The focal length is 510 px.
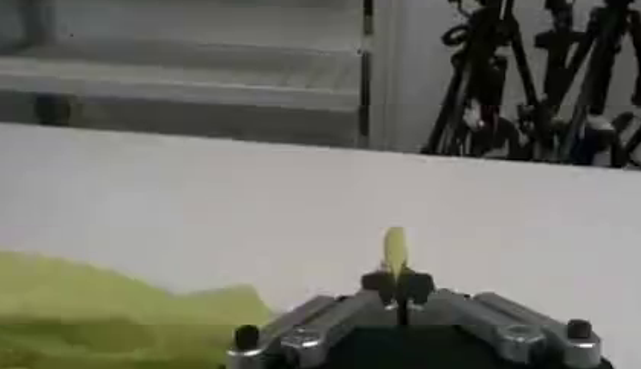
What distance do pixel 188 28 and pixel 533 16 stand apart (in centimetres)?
92.8

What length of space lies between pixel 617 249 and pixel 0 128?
0.642m

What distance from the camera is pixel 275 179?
0.482 meters

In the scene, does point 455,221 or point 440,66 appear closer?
point 455,221

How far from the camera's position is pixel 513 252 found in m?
0.358

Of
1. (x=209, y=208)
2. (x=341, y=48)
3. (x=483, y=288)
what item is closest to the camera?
(x=483, y=288)

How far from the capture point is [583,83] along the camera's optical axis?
3.402 feet

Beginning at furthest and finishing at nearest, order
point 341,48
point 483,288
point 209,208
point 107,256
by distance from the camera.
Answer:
point 341,48
point 209,208
point 107,256
point 483,288

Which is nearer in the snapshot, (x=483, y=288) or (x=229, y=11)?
(x=483, y=288)

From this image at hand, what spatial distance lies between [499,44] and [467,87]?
11.7 cm

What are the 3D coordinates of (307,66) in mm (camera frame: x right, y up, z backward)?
(-27, 281, -1214)

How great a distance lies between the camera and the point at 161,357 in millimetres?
266

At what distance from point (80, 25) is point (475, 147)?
1.112 m

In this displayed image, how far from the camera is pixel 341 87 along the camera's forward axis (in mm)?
1064

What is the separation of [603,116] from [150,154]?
40.66 inches

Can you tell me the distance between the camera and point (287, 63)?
124.1 cm

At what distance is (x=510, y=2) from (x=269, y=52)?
651 millimetres

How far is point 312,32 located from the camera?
1325 millimetres

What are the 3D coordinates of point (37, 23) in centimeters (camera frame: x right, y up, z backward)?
(-75.0, 43.0, -143.9)

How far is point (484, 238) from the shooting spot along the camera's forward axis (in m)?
0.377

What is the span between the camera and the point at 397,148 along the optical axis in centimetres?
149.5

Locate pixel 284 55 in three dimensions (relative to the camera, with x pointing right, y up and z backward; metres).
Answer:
(-0.087, 0.327, -1.302)
